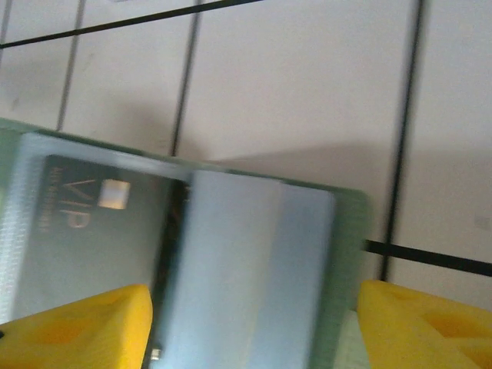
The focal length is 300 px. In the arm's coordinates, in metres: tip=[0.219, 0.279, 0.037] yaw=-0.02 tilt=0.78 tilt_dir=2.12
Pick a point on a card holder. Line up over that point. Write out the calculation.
Card holder: at (261, 254)
Spot straight below the gripper: (271, 292)
Error right in the picture ≈ -0.003 m
Error up in the picture ≈ 0.013 m
Picture right, in the arm's axes = (cos(yaw), sin(yaw)) = (cos(-0.02), sin(-0.02)) = (1.000, -0.020)
Picture up, in the arm's axes = (-sin(yaw), cos(yaw)) = (0.020, 1.000)
Move = error right * picture right + error up * picture up = -0.003 * (1.000, -0.020) + 0.013 * (0.020, 1.000) = (-0.003, 0.013) m
New position = tip + move = (0.219, 0.279) + (-0.003, 0.013) = (0.216, 0.292) m
Length of the move = sqrt((-0.003)^2 + 0.013^2) = 0.013 m
Already lined up (within 0.02 m)? 0.013 < 0.02, so yes
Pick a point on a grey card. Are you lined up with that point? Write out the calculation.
Grey card: at (78, 219)
Spot straight below the gripper: (271, 292)
Error right in the picture ≈ -0.066 m
Error up in the picture ≈ 0.027 m
Picture right, in the arm's axes = (cos(yaw), sin(yaw)) = (cos(-0.02), sin(-0.02)) = (1.000, -0.020)
Picture up, in the arm's axes = (-sin(yaw), cos(yaw)) = (0.020, 1.000)
Move = error right * picture right + error up * picture up = -0.066 * (1.000, -0.020) + 0.027 * (0.020, 1.000) = (-0.065, 0.028) m
New position = tip + move = (0.219, 0.279) + (-0.065, 0.028) = (0.154, 0.307) m
Length of the move = sqrt((-0.065)^2 + 0.028^2) = 0.071 m
Lined up (within 0.02 m)? 0.071 >= 0.02, so no
